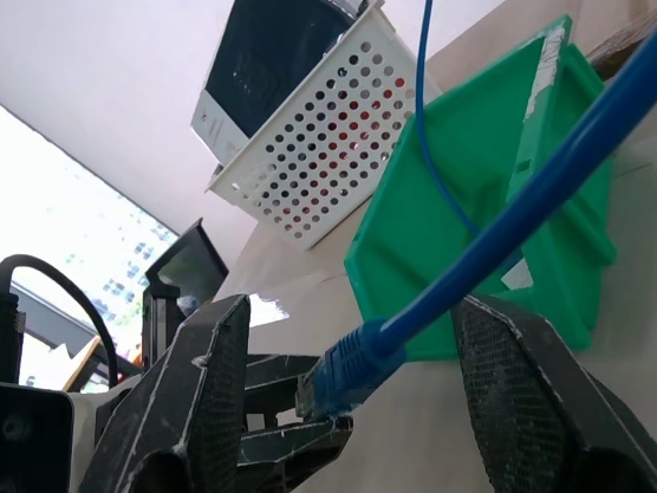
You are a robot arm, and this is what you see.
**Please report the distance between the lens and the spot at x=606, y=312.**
~20.6 centimetres

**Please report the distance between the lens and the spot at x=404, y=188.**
~28.1 centimetres

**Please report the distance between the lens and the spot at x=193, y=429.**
~5.9 centimetres

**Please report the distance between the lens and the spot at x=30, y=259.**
~17.4 centimetres

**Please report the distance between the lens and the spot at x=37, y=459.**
~12.9 centimetres

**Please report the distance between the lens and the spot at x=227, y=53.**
~49.2 centimetres

